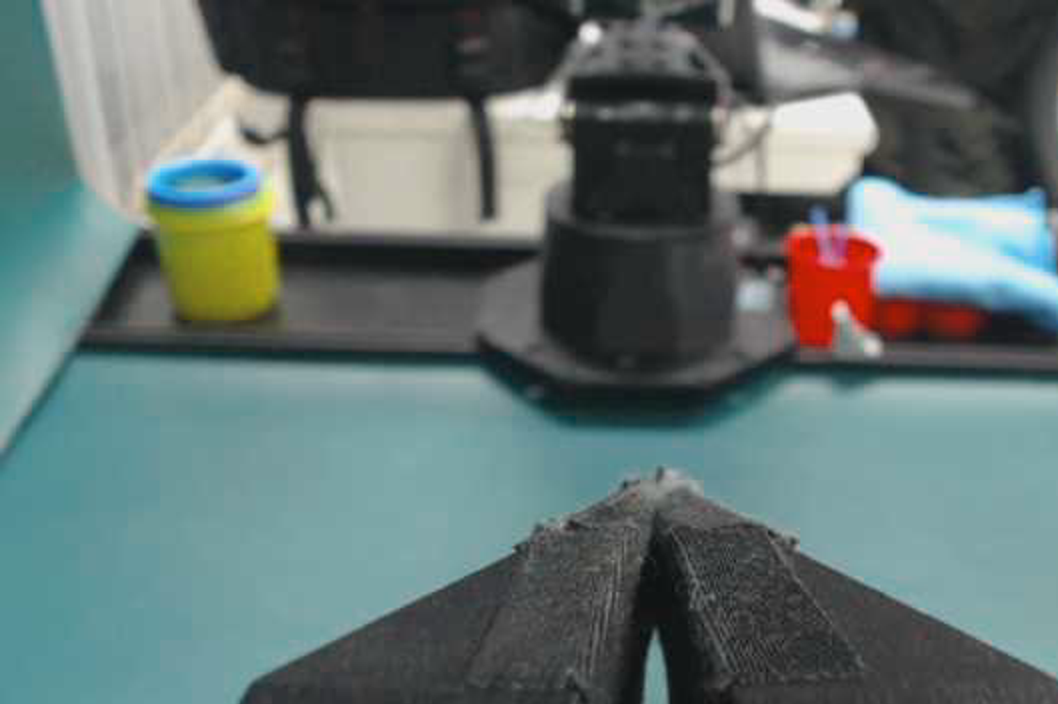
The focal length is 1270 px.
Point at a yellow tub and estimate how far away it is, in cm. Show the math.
Location: (213, 241)
Edge pixels: (156, 242), (274, 236)
Size in the image = √((274 − 156)² + (242 − 236)²) = 118 px
Physical size ≈ 8.1 cm
Depth = focal length × physical size / size in the image = 1270 × 8.1 / 118 = 87.2 cm
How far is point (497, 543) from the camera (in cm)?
67.5
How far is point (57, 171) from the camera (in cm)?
91.9
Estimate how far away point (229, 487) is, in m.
0.72
